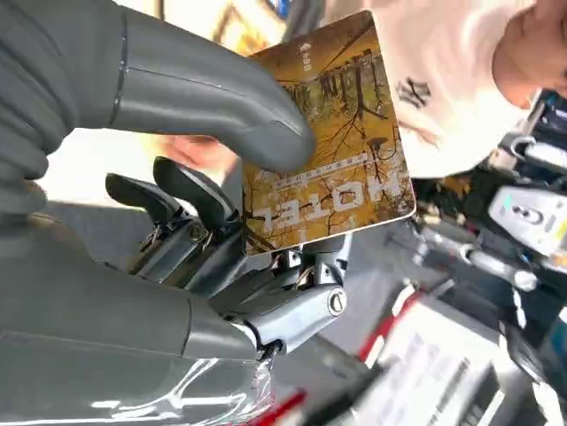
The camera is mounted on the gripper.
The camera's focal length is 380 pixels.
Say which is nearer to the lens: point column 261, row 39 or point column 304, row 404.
point column 261, row 39
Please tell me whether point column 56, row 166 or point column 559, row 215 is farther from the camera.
point column 559, row 215
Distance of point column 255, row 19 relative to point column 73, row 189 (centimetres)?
approximately 31.5 centimeters
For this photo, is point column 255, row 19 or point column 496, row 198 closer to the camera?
point column 255, row 19
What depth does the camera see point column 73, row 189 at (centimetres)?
approximately 42.3 centimeters
